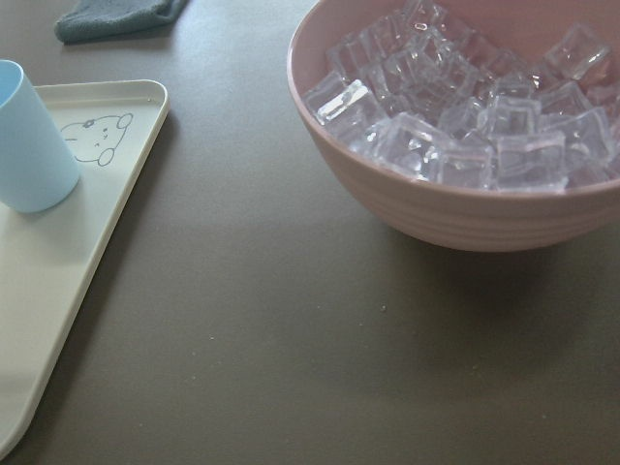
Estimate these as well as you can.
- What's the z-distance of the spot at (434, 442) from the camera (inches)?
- 8.0 in
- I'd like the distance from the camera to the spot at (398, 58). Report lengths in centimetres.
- 26.1 cm
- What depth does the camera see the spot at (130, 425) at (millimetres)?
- 228 mm
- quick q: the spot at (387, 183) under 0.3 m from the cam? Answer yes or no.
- yes
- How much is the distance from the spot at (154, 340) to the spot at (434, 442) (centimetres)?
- 15.6 cm
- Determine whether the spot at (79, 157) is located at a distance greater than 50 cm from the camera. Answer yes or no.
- no
